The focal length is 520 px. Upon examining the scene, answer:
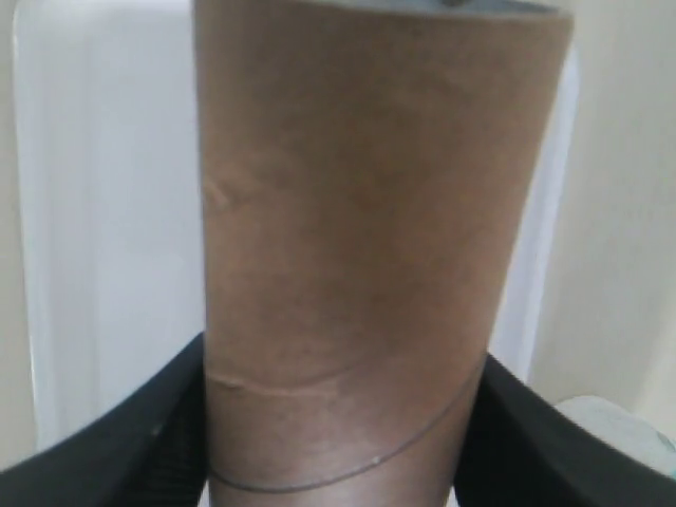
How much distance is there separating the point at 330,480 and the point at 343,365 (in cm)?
2.0

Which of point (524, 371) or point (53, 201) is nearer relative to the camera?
point (53, 201)

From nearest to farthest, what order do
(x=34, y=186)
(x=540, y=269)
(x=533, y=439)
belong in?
(x=533, y=439) < (x=34, y=186) < (x=540, y=269)

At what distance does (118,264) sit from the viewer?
0.169 meters

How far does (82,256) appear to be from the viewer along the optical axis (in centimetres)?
16.4

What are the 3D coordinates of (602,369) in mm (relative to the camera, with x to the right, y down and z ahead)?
(133, 69, 263)

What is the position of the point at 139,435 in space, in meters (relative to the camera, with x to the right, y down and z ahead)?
(-0.028, 0.029, 0.075)

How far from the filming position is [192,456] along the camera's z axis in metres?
0.092

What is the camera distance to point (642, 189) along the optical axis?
243mm

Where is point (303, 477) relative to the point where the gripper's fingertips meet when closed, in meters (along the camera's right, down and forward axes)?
(-0.004, 0.004, -0.044)

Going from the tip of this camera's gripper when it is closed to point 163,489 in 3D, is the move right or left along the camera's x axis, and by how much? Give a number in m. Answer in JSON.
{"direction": "left", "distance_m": 0.024}

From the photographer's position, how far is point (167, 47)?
159 mm

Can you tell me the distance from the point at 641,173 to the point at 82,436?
248mm

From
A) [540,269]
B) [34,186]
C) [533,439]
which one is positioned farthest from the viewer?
[540,269]

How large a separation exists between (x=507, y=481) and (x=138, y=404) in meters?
0.058

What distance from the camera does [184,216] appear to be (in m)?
0.172

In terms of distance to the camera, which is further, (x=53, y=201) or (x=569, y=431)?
(x=53, y=201)

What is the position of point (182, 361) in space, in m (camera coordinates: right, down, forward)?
(-0.029, 0.025, 0.099)

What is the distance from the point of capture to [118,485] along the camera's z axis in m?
0.062

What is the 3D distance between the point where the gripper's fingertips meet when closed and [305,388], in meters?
0.052

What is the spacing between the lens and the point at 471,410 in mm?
92

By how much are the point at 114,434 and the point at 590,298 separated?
230 millimetres

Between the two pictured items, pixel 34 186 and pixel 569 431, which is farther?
pixel 34 186

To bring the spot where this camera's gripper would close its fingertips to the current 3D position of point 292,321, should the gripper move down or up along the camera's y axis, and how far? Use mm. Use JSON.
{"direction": "up", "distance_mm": 20}

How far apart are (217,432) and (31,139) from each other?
110 millimetres

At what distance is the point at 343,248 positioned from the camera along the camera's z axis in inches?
2.39
